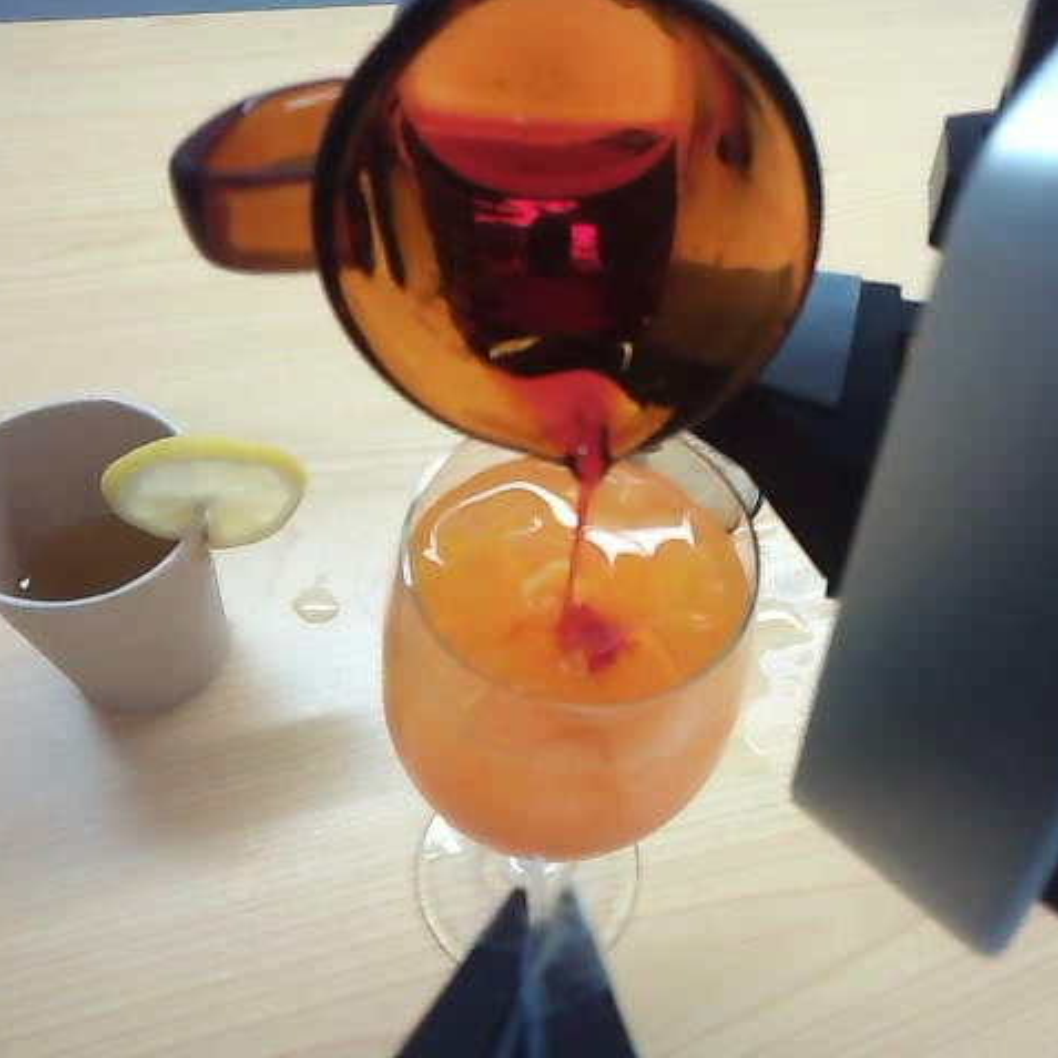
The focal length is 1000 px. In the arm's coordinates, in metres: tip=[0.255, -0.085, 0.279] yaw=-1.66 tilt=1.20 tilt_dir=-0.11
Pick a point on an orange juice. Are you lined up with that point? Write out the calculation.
Orange juice: at (573, 613)
Spot straight below the gripper: below the picture
Error right in the picture ≈ 0.001 m
Error up in the picture ≈ 0.072 m
Picture right, in the arm's axes = (cos(yaw), sin(yaw)) = (cos(-1.66), sin(-1.66)) = (-0.089, -0.996)
Picture up, in the arm's axes = (-sin(yaw), cos(yaw)) = (0.996, -0.089)
Move = error right · picture right + error up · picture up = 0.001 · (-0.089, -0.996) + 0.072 · (0.996, -0.089) = (0.072, -0.007) m
New position = tip + move = (0.255, -0.085) + (0.072, -0.007) = (0.327, -0.092) m
Length of the move = √(0.072² + (-0.007)²) = 0.072 m
Lined up (within 0.02 m)? 0.072 ≥ 0.02, so no
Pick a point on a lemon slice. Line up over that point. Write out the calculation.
Lemon slice: at (205, 484)
Spot straight below the gripper: below the picture
Error right in the picture ≈ -0.107 m
Error up in the picture ≈ 0.159 m
Picture right, in the arm's axes = (cos(yaw), sin(yaw)) = (cos(-1.66), sin(-1.66)) = (-0.089, -0.996)
Picture up, in the arm's axes = (-sin(yaw), cos(yaw)) = (0.996, -0.089)
Move = error right · picture right + error up · picture up = -0.107 · (-0.089, -0.996) + 0.159 · (0.996, -0.089) = (0.168, 0.092) m
New position = tip + move = (0.255, -0.085) + (0.168, 0.092) = (0.423, 0.007) m
Length of the move = √(0.168² + 0.092²) = 0.192 m
Already lined up (within 0.02 m)? 0.192 ≥ 0.02, so no
